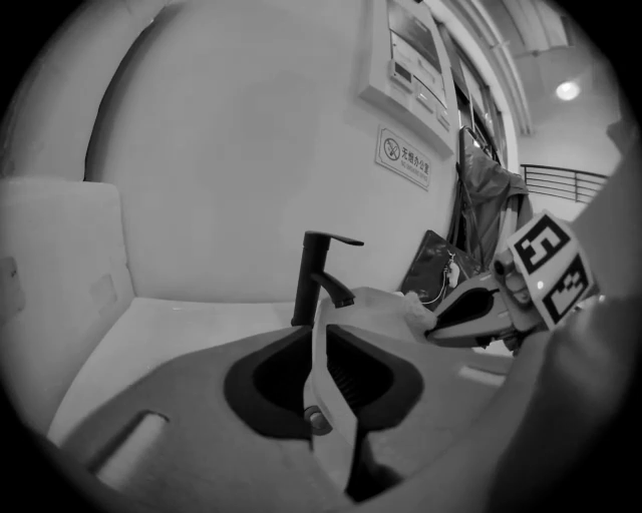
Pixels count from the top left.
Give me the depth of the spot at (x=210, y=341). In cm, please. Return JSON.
{"estimate_cm": 18.8}
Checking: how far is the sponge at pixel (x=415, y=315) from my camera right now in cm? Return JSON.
{"estimate_cm": 16.1}
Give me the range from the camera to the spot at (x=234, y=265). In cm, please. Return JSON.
{"estimate_cm": 28.0}
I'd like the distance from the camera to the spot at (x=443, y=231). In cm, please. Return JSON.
{"estimate_cm": 48.3}
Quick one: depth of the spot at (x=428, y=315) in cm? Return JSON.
{"estimate_cm": 15.3}
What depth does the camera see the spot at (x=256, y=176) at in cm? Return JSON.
{"estimate_cm": 25.6}
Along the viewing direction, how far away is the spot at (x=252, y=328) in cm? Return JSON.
{"estimate_cm": 24.2}
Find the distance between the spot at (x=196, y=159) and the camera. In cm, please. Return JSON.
{"estimate_cm": 20.4}
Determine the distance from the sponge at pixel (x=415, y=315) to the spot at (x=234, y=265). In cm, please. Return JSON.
{"estimate_cm": 31.8}
